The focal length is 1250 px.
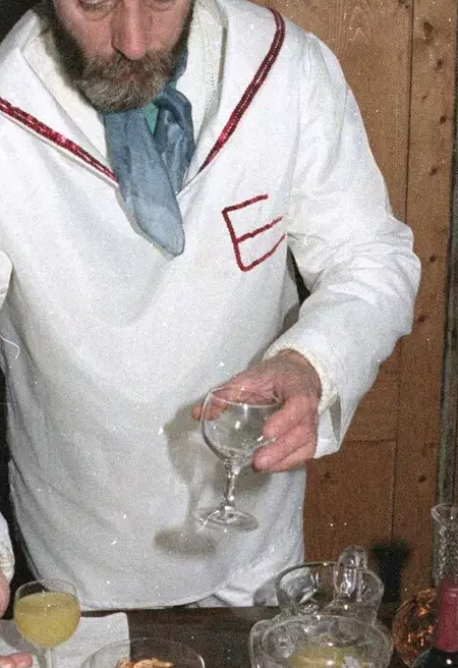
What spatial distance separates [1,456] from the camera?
3393 mm

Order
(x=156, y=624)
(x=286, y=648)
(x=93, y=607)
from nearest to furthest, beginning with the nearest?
1. (x=286, y=648)
2. (x=156, y=624)
3. (x=93, y=607)

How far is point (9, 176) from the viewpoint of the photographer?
2.06 meters

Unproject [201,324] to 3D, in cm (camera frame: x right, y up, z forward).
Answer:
(-5, 2, 216)

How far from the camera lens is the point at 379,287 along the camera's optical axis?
2052 millimetres

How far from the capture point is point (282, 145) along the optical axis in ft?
7.09

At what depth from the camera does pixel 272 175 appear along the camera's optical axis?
85.2 inches

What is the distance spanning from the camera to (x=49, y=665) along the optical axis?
59.0 inches

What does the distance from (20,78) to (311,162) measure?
53 centimetres

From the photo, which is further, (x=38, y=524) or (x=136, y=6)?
(x=38, y=524)

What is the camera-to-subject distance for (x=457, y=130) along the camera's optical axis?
3.67 metres

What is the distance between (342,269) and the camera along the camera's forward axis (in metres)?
2.12

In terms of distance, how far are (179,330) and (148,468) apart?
246 millimetres

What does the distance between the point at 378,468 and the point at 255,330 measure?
5.48ft

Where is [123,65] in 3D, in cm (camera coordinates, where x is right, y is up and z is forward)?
(-16, 42, 193)

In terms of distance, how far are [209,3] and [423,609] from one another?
3.77 ft

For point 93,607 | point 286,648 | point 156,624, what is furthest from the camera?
point 93,607

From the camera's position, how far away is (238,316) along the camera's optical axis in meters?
2.19

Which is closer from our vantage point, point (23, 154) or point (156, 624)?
point (156, 624)

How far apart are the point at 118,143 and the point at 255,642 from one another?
97 cm

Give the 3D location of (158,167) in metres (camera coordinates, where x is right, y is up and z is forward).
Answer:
(-0.12, 0.28, 2.05)

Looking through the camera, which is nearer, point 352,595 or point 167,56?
point 352,595

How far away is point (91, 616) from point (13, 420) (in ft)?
2.29
